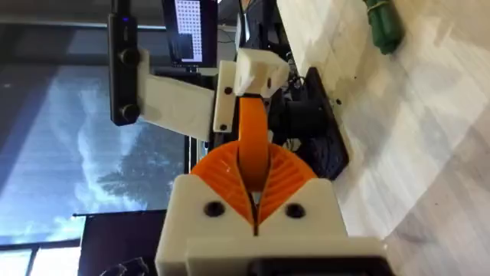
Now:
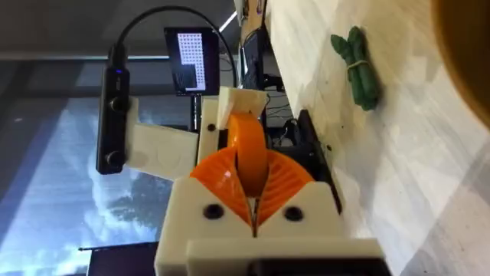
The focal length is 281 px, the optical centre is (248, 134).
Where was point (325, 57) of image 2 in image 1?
[339, 9]
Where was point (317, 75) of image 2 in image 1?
[329, 29]
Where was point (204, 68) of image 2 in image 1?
[202, 38]
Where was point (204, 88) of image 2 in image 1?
[200, 60]
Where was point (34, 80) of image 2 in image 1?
[21, 45]
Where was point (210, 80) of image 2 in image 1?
[207, 51]
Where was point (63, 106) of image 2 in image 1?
[53, 74]
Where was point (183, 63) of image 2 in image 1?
[180, 32]
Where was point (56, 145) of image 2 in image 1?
[46, 113]
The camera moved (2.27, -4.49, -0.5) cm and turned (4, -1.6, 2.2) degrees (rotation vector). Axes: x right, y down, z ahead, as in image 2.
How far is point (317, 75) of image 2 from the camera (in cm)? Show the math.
In image 1: (329, 29)
Lens distortion: small
With the camera's turn undone = (329, 29) rotated by (-4, 1.6, -2.2) degrees = (332, 47)
Shift in y = 47 - 75 = -28 px
Pixels from centre = 47 - 134 = -87 px
Depth = (focal length · move down - pixels from centre · move ahead) / shift = (281 · (-4.49) - (-87) · (-0.5)) / (-28) = (-1261.69 - 43.5) / (-28) = -1305.19 / (-28) = 46.6 cm
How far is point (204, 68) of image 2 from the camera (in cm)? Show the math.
In image 1: (202, 38)
Lens distortion: small
With the camera's turn undone = (202, 38) rotated by (-4, 1.6, -2.2) degrees = (208, 61)
Shift in y = 61 - 68 = -7 px, too small to triangulate
Depth by eye ≈ 210.9 cm
